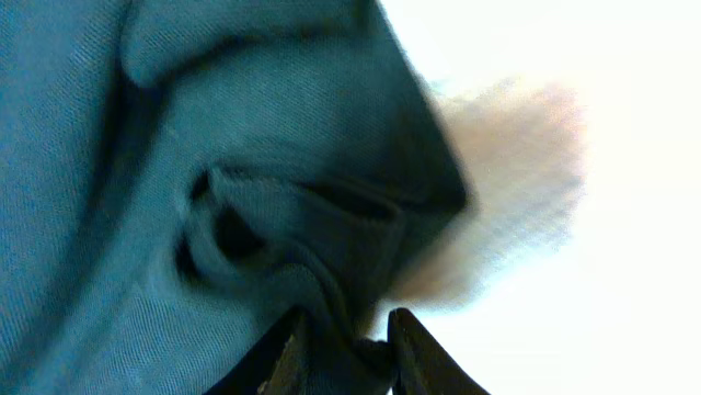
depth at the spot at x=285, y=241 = 11.0cm
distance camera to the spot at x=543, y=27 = 9.0cm
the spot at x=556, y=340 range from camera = 10.6cm
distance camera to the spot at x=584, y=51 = 9.0cm
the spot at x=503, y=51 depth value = 9.2cm
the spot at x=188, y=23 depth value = 10.3cm
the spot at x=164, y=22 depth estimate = 10.4cm
